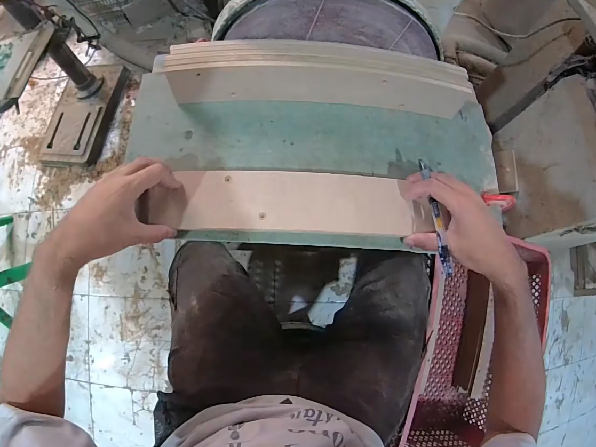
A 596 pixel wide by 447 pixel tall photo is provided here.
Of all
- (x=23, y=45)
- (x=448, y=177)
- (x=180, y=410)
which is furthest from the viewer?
(x=23, y=45)

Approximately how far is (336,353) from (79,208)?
0.386 meters

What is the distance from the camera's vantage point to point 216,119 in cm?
38.5

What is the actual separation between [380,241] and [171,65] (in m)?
0.312

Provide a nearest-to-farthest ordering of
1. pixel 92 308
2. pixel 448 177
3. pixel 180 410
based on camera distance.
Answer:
pixel 448 177
pixel 180 410
pixel 92 308

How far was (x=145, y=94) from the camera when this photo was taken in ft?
1.269

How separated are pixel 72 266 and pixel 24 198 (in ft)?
3.483

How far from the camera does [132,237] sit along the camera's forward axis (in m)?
0.291

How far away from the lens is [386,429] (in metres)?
0.424

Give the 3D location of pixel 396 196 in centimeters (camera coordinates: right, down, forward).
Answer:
(11.6, -3.3, 37.4)

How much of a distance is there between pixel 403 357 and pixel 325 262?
1.697 ft

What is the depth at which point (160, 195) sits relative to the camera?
34.2 centimetres

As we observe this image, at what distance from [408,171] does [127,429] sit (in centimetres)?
105.7

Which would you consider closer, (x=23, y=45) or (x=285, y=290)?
(x=23, y=45)

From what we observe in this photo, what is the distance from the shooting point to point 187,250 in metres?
0.613

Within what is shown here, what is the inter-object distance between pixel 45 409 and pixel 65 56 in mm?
1081

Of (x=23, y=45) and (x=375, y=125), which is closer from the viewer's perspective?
(x=375, y=125)

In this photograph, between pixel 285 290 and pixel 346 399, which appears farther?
pixel 285 290

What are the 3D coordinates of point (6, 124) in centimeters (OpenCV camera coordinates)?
(-121.0, -50.1, 96.2)

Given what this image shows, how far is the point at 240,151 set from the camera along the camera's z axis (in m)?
0.381

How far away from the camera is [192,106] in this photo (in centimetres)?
38.6

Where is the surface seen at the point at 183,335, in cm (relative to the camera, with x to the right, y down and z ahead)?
(-17.5, 17.3, 46.7)

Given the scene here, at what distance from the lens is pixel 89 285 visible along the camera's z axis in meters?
0.883
